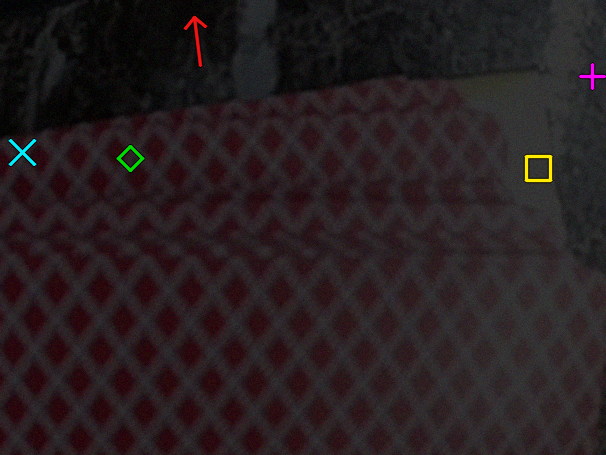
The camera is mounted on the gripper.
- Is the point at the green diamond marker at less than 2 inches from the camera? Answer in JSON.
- {"answer": false}
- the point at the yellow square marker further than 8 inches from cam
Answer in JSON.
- {"answer": false}
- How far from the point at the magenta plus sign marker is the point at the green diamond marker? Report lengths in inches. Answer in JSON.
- {"answer_in": 2.8}
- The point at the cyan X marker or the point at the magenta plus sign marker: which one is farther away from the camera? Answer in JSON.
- {"answer": "point at the magenta plus sign marker"}
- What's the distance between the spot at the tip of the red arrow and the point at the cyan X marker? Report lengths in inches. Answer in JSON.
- {"answer_in": 1.4}
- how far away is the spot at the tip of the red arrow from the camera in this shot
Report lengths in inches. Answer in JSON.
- {"answer_in": 4.1}
